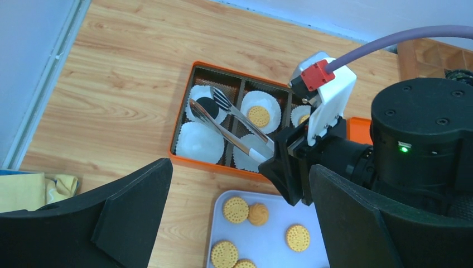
<question>Assuming the axes x right, y down, z forward, what is the location of the golden cookie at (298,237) in m relative to the camera?</question>
<answer>0.108, 0.190, 0.454</answer>
